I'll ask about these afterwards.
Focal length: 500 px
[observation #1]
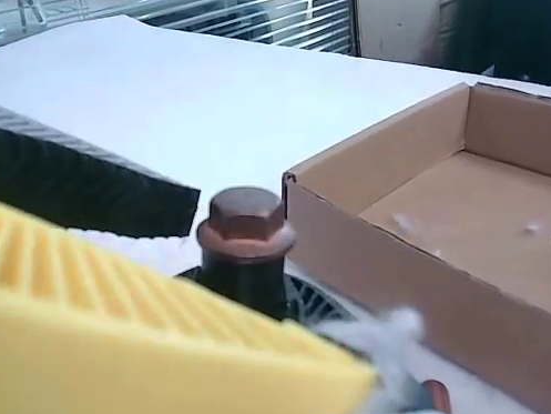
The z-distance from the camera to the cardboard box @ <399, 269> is 174 mm.
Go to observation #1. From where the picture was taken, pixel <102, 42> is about 606 mm away.
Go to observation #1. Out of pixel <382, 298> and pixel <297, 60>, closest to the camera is pixel <382, 298>.
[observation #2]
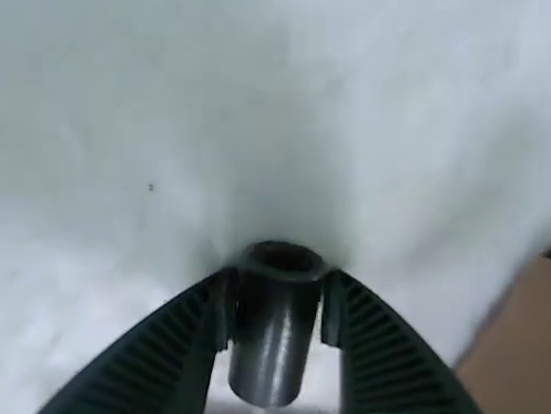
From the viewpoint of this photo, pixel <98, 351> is 132 mm away.
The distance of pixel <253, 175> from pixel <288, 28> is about 34 mm.
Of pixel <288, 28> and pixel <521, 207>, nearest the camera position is pixel <288, 28>.
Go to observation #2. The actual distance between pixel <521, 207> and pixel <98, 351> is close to 116 mm.
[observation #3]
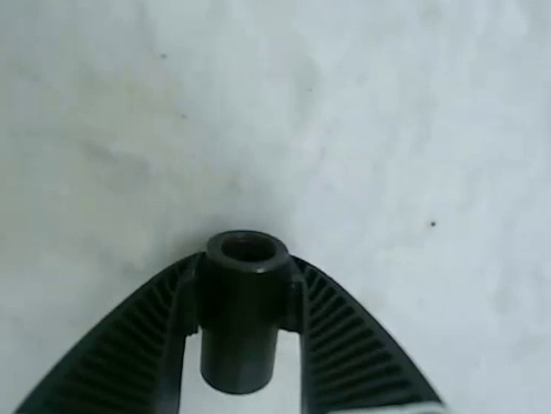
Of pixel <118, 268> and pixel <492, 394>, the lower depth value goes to pixel <118, 268>.
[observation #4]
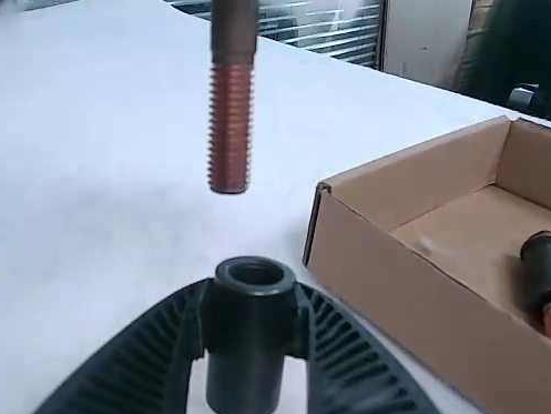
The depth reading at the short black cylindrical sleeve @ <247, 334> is 113 mm.
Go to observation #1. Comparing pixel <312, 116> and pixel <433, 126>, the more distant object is pixel <312, 116>.
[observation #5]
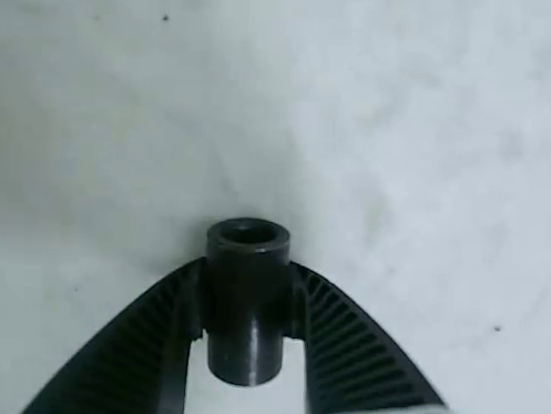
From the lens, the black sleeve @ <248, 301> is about 117 mm away.
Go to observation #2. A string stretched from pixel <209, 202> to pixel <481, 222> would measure 70 mm.
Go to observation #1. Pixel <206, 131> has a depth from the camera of 365 mm.
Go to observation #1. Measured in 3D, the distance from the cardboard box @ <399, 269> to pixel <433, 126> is 121 mm.
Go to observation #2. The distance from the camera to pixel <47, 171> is 113 mm.
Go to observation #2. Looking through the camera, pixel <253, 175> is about 118 mm away.
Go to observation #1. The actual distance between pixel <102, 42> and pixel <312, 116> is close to 352 mm.
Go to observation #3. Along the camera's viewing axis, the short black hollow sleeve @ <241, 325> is 117 mm out.
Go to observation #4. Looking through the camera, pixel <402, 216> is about 243 mm away.
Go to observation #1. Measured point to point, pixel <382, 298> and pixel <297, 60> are 374 mm apart.
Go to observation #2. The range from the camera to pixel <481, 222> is 130 mm.
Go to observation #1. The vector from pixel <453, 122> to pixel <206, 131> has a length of 171 mm.
